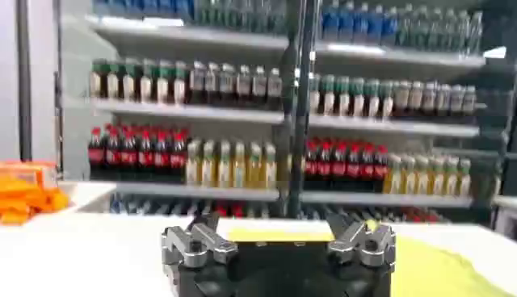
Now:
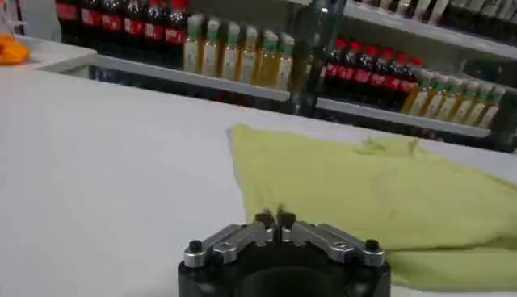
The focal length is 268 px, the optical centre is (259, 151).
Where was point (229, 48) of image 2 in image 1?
[222, 163]
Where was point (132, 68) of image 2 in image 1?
[144, 190]
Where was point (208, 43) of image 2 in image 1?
[206, 161]
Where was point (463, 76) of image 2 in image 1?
[432, 154]
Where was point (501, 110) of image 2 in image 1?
[473, 179]
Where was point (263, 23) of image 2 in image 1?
[251, 136]
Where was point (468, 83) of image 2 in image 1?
[435, 160]
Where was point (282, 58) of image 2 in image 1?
[267, 165]
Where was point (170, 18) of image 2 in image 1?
[174, 147]
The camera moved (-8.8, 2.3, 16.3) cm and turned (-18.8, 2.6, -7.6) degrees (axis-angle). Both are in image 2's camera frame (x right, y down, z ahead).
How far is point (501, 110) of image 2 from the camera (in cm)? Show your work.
Match in image 1: (473, 179)
Lens distortion: small
Corrected for the turn = (473, 179) rotated by (18.8, -2.6, 7.6) degrees = (455, 118)
Parallax in x = 455 - 501 = -46 px
Pixels from centre = 455 - 259 = 196 px
Depth = (focal length × move right - pixels from centre × move ahead) / parallax = (268 × (-8.8) - 196 × 16.3) / (-46) = (-2358.4 - 3194.8) / (-46) = -5553.2 / (-46) = 120.7 cm
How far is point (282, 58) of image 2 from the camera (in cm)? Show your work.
Match in image 1: (267, 165)
Lens distortion: small
Corrected for the turn = (267, 165) rotated by (18.8, -2.6, 7.6) degrees = (259, 76)
Parallax in x = 259 - 282 = -23 px
Pixels from centre = 259 - 259 = 0 px
Depth = (focal length × move right - pixels from centre × move ahead) / parallax = (268 × (-8.8) - 0 × 16.3) / (-23) = (-2358.4 - 0) / (-23) = -2358.4 / (-23) = 102.5 cm
